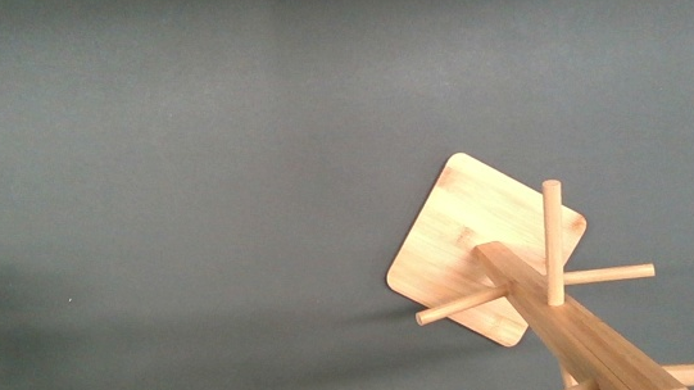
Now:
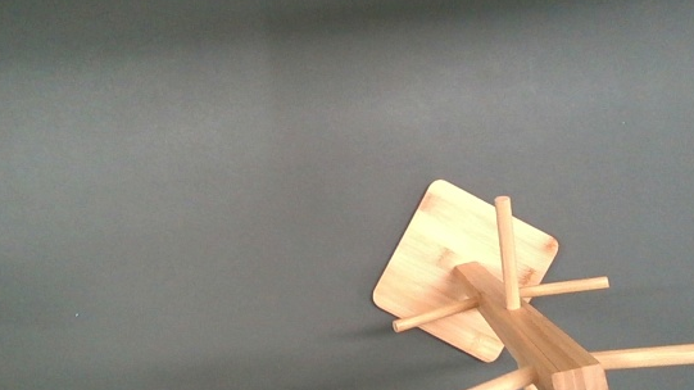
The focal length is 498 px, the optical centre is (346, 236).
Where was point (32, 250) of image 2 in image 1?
[18, 232]
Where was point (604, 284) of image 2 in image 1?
[650, 272]
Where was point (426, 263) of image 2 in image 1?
[444, 243]
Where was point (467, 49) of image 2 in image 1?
[491, 6]
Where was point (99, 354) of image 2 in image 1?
[95, 341]
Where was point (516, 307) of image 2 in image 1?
[560, 303]
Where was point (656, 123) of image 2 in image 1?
out of view
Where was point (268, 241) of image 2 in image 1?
[273, 220]
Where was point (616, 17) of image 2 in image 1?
out of view
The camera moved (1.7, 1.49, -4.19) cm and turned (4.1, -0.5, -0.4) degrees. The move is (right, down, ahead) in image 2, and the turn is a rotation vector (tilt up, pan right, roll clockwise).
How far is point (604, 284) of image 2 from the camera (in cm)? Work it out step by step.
Same point in image 1: (650, 272)
Lens distortion: small
Without the rotation = (650, 272) rotated by (-4.1, 0.5, 0.4) degrees = (658, 311)
Disparity in x = 658 - 604 = 54 px
Pixels from centre = 658 - 346 = 312 px
Depth = (focal length × move right - pixels from centre × move ahead) / disparity = (498 × 1.7 - 312 × (-4.19)) / 54 = (846.6 - (-1307.28)) / 54 = 2153.88 / 54 = 39.9 cm
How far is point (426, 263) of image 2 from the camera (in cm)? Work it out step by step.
Same point in image 1: (444, 243)
Lens distortion: small
Without the rotation = (444, 243) rotated by (-4.1, 0.5, 0.4) degrees = (449, 279)
Disparity in x = 449 - 426 = 23 px
Pixels from centre = 449 - 346 = 103 px
Depth = (focal length × move right - pixels from centre × move ahead) / disparity = (498 × 1.7 - 103 × (-4.19)) / 23 = (846.6 - (-431.57)) / 23 = 1278.17 / 23 = 55.6 cm
